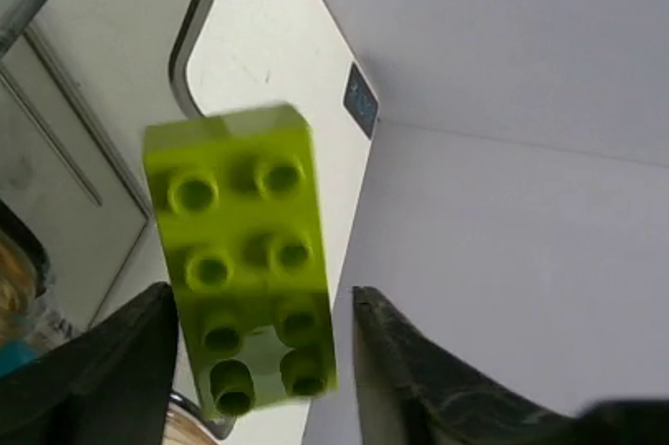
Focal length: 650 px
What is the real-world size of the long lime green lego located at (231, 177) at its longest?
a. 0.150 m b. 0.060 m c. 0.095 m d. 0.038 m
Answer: b. 0.060 m
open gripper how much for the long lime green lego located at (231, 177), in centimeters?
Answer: 3.0 cm.
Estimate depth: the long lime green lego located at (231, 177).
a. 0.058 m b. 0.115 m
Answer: b. 0.115 m
